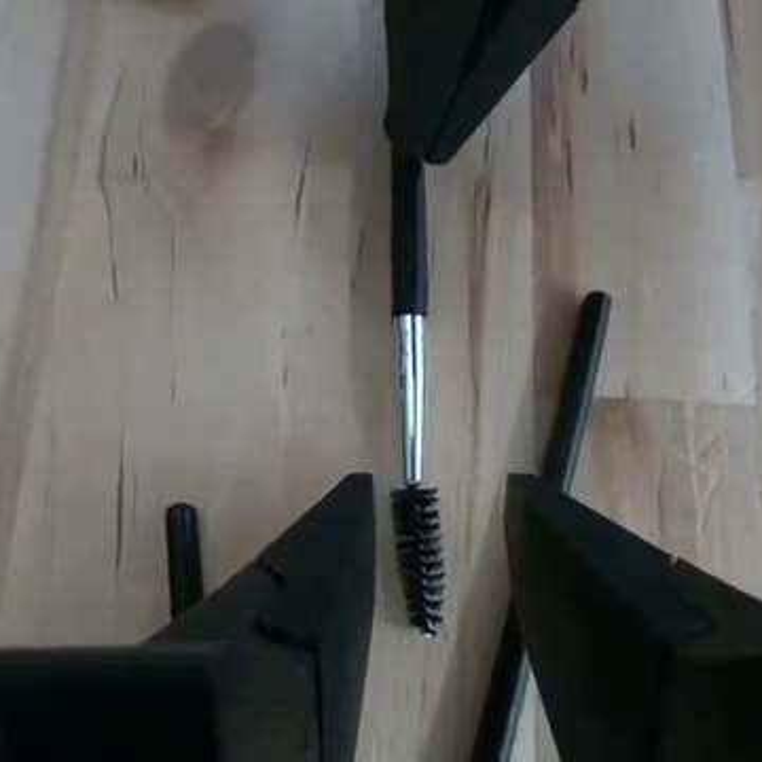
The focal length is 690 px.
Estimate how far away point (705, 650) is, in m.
0.057
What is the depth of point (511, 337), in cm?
12.9
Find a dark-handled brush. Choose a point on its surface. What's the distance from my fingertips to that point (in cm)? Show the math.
Where the fingertips would meet: pixel (450, 497), depth ~ 10.9 cm
Dark-handled brush: pixel (411, 498), depth ~ 11.9 cm
Forward = object depth - fingertip depth = 11.9 - 10.9 = 1.0 cm
Right of the fingertips ~ -0.6 cm
Down from the fingertips ~ 0.2 cm
Straight-line distance = sqrt(forward**2 + right**2 + down**2) = sqrt(1.0**2 + (-0.6)**2 + 0.2**2) = 1.2 cm
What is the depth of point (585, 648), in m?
0.076
